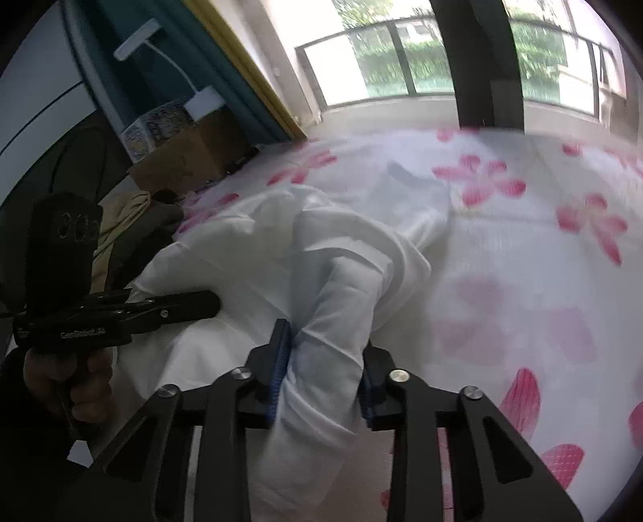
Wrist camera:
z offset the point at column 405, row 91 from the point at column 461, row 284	126.1 centimetres
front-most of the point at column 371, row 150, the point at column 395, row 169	the point at column 395, row 169
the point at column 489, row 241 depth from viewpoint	15.4 centimetres
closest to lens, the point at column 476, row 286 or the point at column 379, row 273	the point at column 379, row 273
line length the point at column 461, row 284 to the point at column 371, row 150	25.1 centimetres
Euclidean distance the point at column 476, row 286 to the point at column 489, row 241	4.4 centimetres
